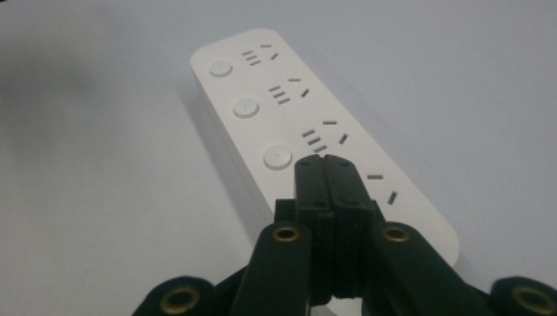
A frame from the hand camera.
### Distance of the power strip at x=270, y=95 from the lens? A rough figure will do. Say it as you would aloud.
One hundred ninety-nine millimetres.

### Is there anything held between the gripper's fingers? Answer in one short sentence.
No, the fingers are closed together with nothing visible between them.

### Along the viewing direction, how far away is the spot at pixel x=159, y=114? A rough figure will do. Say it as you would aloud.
Two hundred forty-one millimetres.

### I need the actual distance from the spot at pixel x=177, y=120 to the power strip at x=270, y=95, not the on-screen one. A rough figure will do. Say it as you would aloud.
Seventy-nine millimetres.

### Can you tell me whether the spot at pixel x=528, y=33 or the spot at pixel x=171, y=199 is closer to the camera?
The spot at pixel x=171, y=199.

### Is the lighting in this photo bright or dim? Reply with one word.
Dim

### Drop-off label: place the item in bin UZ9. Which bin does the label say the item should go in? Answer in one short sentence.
The item should go in bin UZ9.

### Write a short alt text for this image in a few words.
Black gripper above a white power strip

